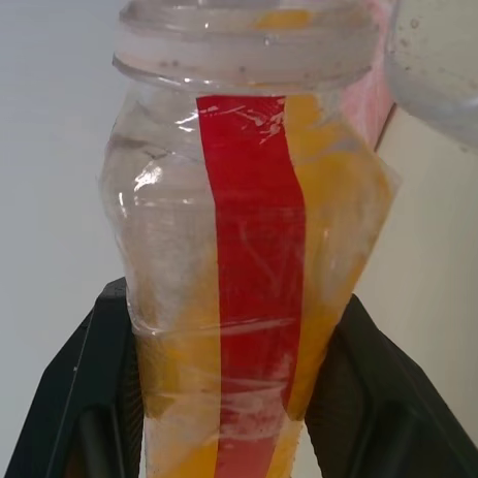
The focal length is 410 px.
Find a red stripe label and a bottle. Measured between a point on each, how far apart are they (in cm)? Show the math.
Red stripe label: pixel (250, 289), depth ~ 6.1 cm
Bottle: pixel (253, 257), depth ~ 5.9 cm
Offset across the image ~ 0.5 cm
Depth offset = 6.1 - 5.9 = 0.2 cm
Distance = sqrt(offset across the image**2 + depth offset**2) = sqrt(0.5**2 + 0.2**2) = 0.5 cm
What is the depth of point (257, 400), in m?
0.070
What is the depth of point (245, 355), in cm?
6.5
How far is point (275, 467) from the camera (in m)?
0.080
